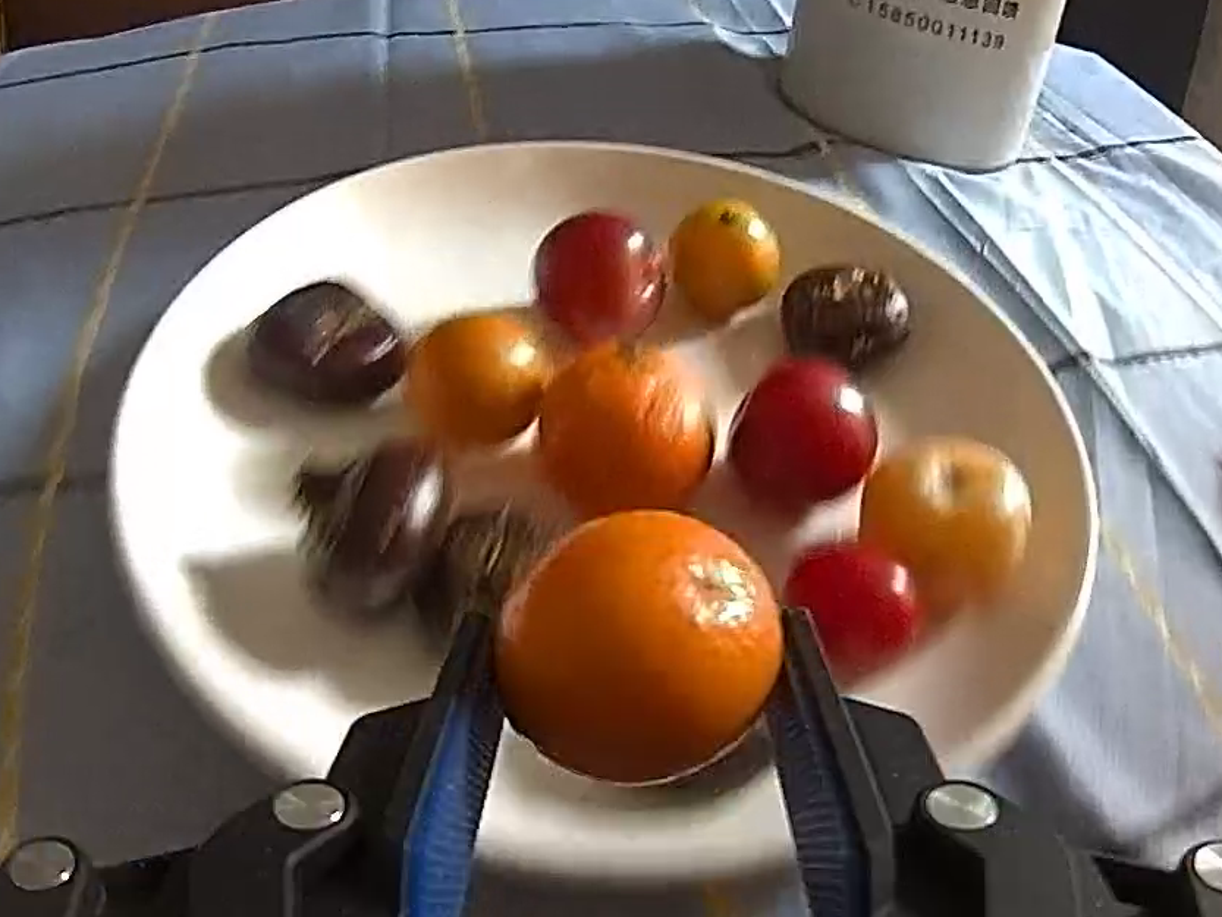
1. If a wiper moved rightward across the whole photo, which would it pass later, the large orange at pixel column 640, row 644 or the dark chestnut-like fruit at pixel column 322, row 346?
The large orange
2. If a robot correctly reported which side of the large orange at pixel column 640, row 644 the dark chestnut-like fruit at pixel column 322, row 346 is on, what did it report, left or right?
Left
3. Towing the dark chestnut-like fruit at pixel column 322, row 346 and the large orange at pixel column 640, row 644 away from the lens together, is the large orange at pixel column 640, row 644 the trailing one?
Yes
